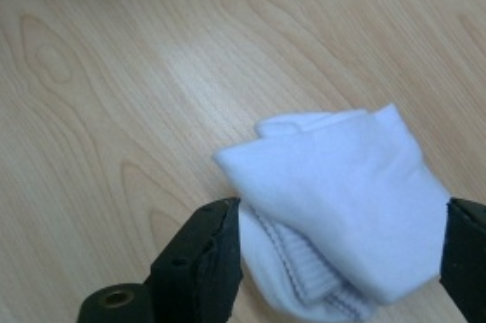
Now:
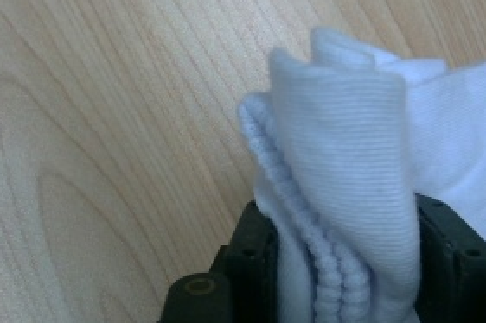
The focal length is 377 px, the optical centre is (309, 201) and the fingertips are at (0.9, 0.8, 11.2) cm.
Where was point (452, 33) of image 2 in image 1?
[376, 95]
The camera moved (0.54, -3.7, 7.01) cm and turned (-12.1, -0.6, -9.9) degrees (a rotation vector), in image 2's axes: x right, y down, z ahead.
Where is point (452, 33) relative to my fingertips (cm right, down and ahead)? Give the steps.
Match in image 1: (376, 95)
Lens distortion: small
With the camera's turn undone = (376, 95) rotated by (12.1, 0.6, 9.9) degrees = (412, 18)
Disparity in x = 412 - 452 = -40 px
Pixels from centre = 412 - 309 = 103 px
Depth = (focal length * move right - pixels from centre * move ahead) / disparity = (377 * 0.54 - 103 * 7.01) / (-40) = (203.58 - 722.03) / (-40) = -518.45 / (-40) = 13.0 cm
Right of the camera = (x - centre x) * depth / focal length = (452 - 309) * 13.0 / 377 = 4.9 cm
Down from the camera = (y - centre y) * depth / focal length = (33 - 201) * 13.0 / 377 = -5.8 cm
From the fingertips = (right, down, depth) - fingertips = (4.9, -5.8, 13.0) - (0.9, 0.8, 11.2) = (4.0, -6.6, 1.8) cm
Would closing now pinch that exact spot? no
